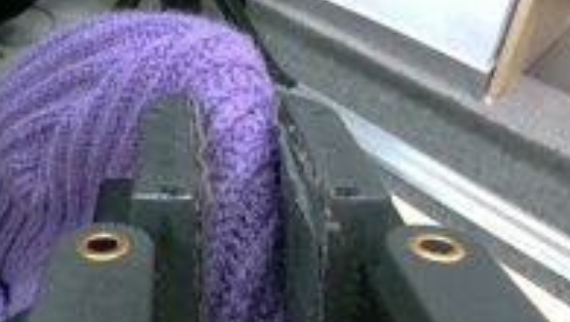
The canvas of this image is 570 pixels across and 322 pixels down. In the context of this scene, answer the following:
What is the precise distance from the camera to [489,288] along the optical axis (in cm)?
6.8

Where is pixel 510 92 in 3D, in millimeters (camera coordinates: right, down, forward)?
(517, -166, 1585)

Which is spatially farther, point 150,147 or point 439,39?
point 439,39

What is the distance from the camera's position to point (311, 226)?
0.084 meters

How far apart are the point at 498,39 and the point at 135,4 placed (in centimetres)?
83.2

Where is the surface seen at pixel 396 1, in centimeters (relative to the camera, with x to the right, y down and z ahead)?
(26.2, -38.8, 157.6)

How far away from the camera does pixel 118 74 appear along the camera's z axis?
0.135 meters

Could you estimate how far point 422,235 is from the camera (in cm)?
7.7

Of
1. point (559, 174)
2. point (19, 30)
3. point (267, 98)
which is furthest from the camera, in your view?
point (19, 30)

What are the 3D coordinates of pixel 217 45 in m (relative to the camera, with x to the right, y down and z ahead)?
(-0.015, -0.025, 0.136)

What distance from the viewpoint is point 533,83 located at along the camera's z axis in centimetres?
161.3

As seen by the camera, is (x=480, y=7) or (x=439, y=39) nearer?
(x=480, y=7)

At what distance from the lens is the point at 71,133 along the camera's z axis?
5.76 inches

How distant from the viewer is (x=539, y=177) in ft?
4.591

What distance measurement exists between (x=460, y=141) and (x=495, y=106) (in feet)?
0.521

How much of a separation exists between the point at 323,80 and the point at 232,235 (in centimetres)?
150.1

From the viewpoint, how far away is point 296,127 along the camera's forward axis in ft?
0.321

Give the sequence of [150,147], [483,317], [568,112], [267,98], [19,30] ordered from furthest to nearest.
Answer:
1. [19,30]
2. [568,112]
3. [267,98]
4. [150,147]
5. [483,317]

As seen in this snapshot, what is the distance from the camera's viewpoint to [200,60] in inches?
5.11

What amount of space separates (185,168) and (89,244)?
19 millimetres

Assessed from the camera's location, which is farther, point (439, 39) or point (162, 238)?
point (439, 39)
